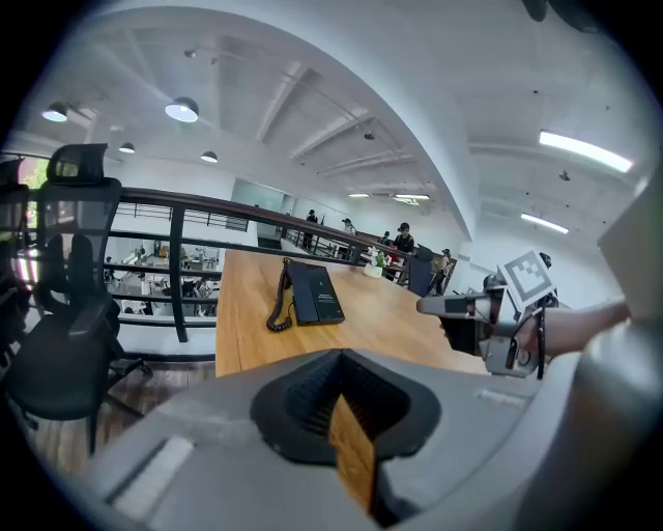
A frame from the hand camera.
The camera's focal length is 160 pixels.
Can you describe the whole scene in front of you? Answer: I see a wooden table with a black desk phone on it, beside a railing that overlooks a lower area of a bright white indoor space. Black office chairs stand on the left, some people are in the background, and a hand-held device is on the right. Part of a gripper fills the bottom of my view.
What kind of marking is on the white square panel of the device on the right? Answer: It has a blocky grey and white square pattern, like a fiducial marker.
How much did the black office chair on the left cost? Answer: I can't tell the chair's price from this photo.
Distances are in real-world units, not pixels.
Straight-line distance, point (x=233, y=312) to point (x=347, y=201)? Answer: Around 7.33 meters
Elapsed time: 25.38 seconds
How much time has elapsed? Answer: The elapsed time is 25.38 seconds.
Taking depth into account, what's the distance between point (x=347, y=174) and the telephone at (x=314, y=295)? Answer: Around 6.75 meters
